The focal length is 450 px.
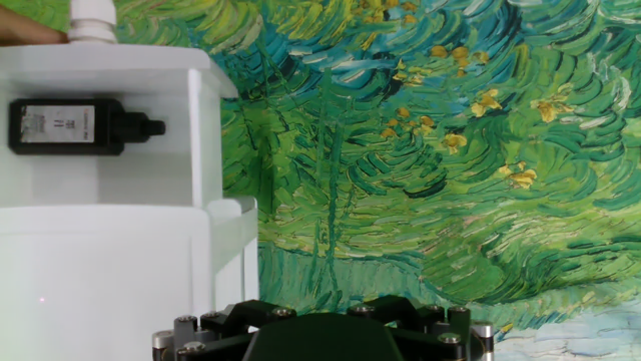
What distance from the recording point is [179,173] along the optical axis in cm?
34.5

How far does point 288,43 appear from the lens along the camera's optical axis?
42.5 centimetres

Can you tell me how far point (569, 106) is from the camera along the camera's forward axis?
0.429m

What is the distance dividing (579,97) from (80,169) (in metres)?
0.439

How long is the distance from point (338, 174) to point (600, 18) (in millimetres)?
289

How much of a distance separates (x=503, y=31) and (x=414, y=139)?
13.1cm

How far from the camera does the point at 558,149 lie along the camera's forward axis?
43.0 centimetres

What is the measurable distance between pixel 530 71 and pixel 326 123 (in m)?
0.199

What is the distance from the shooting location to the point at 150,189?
13.62 inches

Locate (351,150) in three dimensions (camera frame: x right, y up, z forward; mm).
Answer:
(25, 34, 429)

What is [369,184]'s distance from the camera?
0.430 m

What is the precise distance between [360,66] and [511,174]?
17.6 cm

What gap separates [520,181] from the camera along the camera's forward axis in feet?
1.411

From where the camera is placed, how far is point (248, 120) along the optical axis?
16.83 inches

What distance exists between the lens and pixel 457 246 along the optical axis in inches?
16.99

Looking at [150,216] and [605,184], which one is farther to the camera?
[605,184]

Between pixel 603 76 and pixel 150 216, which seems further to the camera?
pixel 603 76

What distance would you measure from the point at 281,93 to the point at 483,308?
0.280m

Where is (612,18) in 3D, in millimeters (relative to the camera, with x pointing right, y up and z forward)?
(272, 159, 427)

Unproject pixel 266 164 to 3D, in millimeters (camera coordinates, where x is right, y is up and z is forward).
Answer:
(-55, 21, 427)

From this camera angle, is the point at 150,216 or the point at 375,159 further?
the point at 375,159
